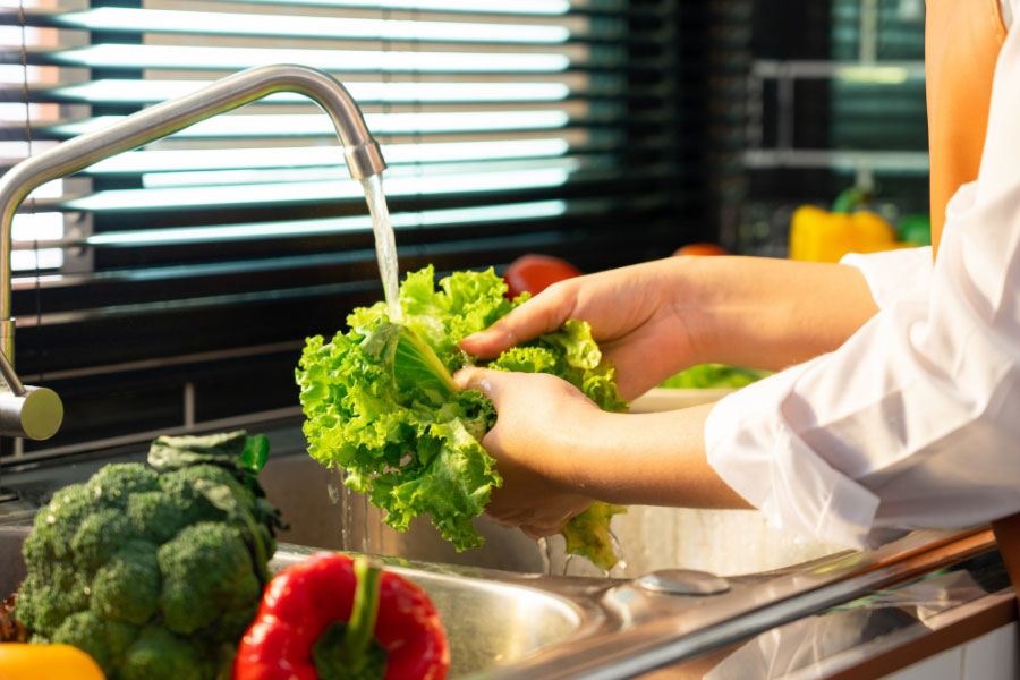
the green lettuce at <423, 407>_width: 0.21 m
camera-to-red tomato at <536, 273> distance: 1.80 m
